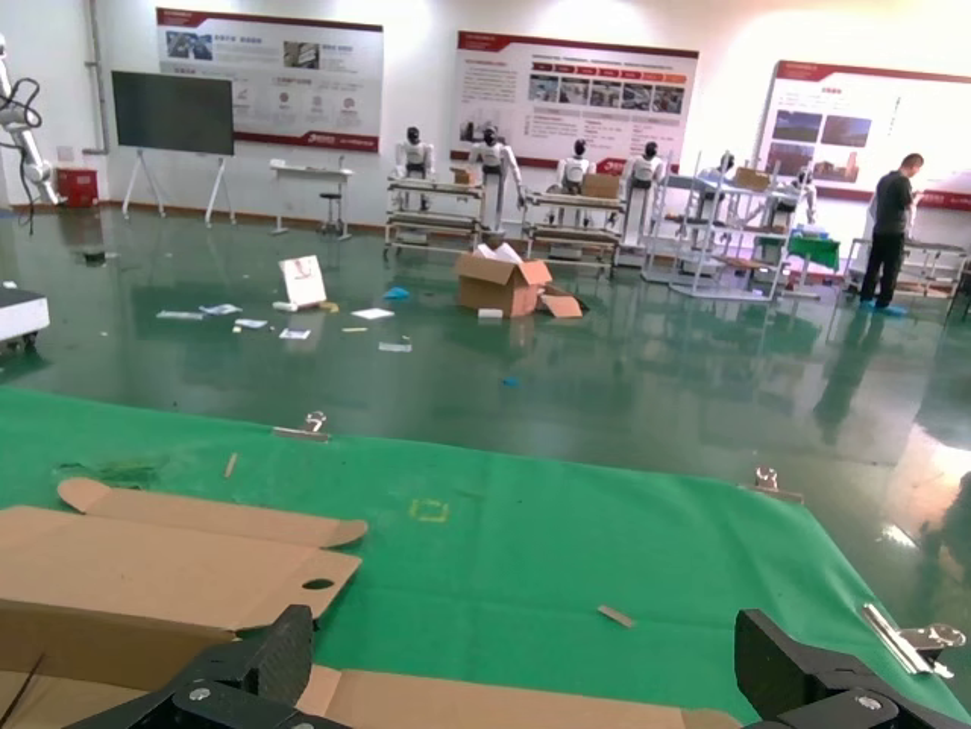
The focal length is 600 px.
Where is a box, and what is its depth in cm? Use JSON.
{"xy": [490, 284], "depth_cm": 424.3}
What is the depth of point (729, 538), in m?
0.626
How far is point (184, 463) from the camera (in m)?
0.669
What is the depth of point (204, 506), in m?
0.593
